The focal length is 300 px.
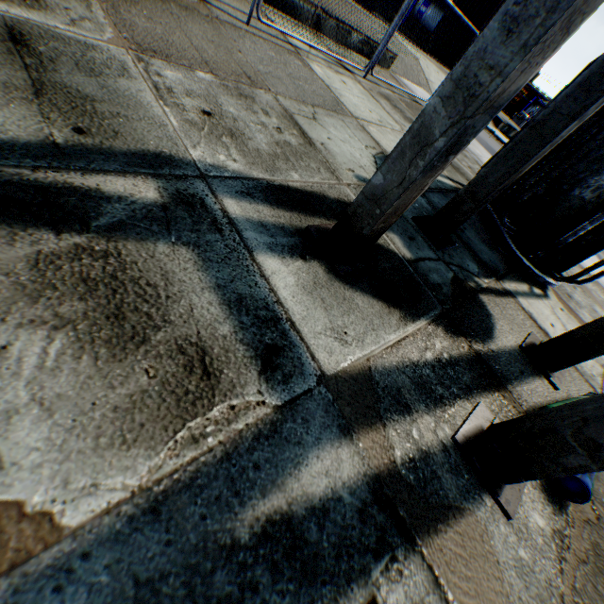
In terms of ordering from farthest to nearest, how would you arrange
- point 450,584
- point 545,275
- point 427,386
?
point 545,275 > point 427,386 > point 450,584

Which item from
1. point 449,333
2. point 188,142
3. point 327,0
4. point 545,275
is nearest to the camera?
point 188,142

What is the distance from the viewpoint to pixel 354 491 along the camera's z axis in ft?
5.59

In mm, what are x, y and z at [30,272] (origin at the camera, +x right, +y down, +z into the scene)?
(-1365, -150, 1520)

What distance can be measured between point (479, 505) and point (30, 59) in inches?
185

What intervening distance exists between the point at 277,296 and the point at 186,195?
1.08m

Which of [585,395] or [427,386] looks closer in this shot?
[427,386]

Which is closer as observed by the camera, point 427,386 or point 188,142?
point 427,386

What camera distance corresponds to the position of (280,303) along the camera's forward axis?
7.28 ft

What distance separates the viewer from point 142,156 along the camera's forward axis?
237 cm

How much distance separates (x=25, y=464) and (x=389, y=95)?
1048cm

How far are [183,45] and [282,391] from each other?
178 inches

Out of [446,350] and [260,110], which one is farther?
[260,110]

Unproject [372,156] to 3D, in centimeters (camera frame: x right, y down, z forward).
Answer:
(117, -242, 501)

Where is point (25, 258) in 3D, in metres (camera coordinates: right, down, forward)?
(-1.42, -0.22, 1.54)

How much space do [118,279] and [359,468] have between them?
1.78m

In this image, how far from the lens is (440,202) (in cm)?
541

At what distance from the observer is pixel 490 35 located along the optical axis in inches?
67.9

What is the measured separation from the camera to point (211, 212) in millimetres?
2396

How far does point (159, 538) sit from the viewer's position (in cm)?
121

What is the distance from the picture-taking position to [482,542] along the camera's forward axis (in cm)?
193

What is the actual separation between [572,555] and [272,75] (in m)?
6.58

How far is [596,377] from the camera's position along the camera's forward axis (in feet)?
14.5
